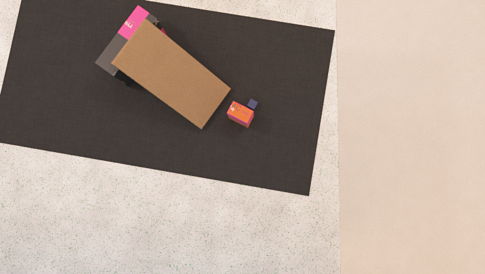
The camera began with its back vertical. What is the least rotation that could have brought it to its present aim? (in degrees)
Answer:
84 deg.
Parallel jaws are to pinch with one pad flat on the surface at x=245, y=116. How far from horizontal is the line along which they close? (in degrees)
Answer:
90 deg.
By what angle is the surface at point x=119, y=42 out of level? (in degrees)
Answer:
0 deg.
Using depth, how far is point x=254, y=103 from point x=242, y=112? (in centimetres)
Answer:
7 centimetres.
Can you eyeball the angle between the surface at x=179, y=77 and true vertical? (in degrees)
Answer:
58 deg.
